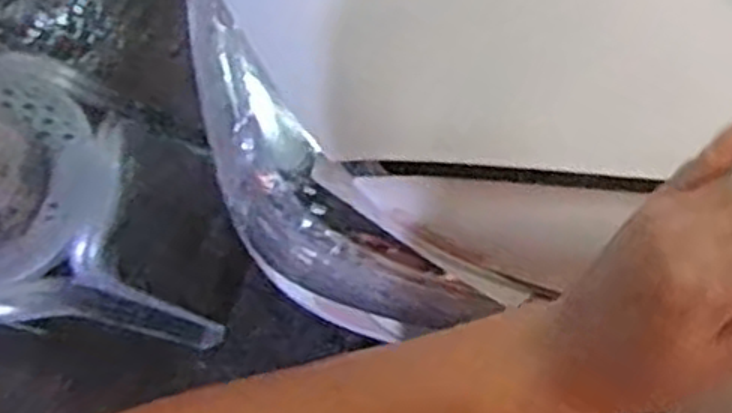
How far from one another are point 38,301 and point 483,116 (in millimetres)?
808

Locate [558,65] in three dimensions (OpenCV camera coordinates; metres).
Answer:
(0.119, -0.087, 0.551)

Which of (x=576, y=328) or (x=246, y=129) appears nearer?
(x=576, y=328)

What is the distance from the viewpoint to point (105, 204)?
1200 mm

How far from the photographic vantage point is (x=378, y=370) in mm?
431

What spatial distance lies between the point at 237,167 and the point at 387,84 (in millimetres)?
200

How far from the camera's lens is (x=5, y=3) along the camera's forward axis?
181.1 cm

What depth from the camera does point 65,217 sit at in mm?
1191

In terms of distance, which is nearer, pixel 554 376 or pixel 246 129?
pixel 554 376

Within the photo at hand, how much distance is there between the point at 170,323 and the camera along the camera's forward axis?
1.407m

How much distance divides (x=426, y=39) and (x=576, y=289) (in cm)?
25.0

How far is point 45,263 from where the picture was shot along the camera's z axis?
1199 millimetres

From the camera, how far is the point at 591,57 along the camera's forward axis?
538 millimetres

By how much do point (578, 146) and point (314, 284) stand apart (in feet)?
1.064

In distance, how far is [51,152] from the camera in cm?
120.2

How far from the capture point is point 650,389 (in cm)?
37.6

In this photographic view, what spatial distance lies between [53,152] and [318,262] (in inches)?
20.88

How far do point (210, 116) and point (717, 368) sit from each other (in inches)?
22.04

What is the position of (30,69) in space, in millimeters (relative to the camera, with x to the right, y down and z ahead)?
(-399, -169, 1204)

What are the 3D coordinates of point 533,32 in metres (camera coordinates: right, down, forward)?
(0.104, -0.108, 0.555)
